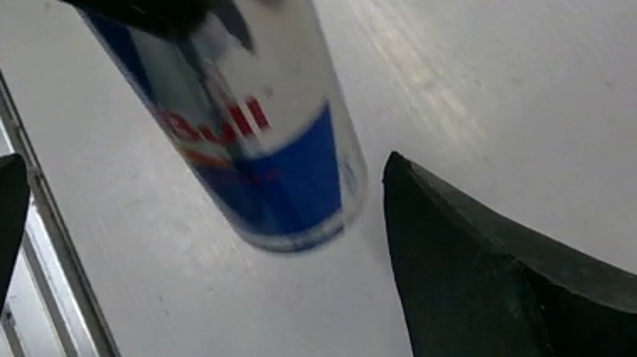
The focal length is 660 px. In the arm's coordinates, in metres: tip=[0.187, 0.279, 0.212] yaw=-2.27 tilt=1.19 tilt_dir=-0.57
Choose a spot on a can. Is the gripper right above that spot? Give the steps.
Can: at (243, 93)
Where the gripper would land: (245, 191)
Gap right in the picture ~ 0.009 m
Gap up in the picture ~ 0.018 m
Picture right, in the arm's axes = (cos(yaw), sin(yaw)) = (cos(-2.27), sin(-2.27)) = (-0.644, -0.765)
Picture up, in the arm's axes = (-sin(yaw), cos(yaw)) = (0.765, -0.644)
Move = gap right * picture right + gap up * picture up = 0.009 * (-0.644, -0.765) + 0.018 * (0.765, -0.644) = (0.008, -0.018) m
Goal = tip + move = (0.187, 0.279) + (0.008, -0.018) = (0.195, 0.261) m
Distance to move = sqrt(0.008**2 + (-0.018)**2) = 0.01970 m
Lined up (within 0.02 m)? 0.01970 < 0.02, so yes
